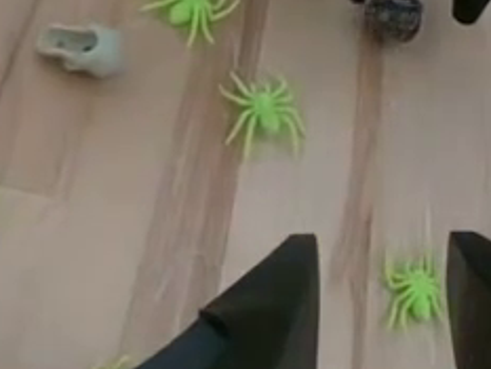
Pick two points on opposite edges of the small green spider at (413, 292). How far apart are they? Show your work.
Actual span ~ 2.0 cm
Endpoints: (410, 259), (416, 320)
Span in the image = sqrt((416 - 410)**2 + (320 - 259)**2) = 61 px
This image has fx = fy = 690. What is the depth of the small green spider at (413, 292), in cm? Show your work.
Depth = focal length * actual span / span in the image = 690 * 2.0 / 61 = 22.6 cm
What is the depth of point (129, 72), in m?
0.213
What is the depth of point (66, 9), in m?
0.212
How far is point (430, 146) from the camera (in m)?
0.252
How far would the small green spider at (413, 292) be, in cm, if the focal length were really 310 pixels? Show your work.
Depth = focal length * actual span / span in the image = 310 * 2.0 / 61 = 10.2 cm
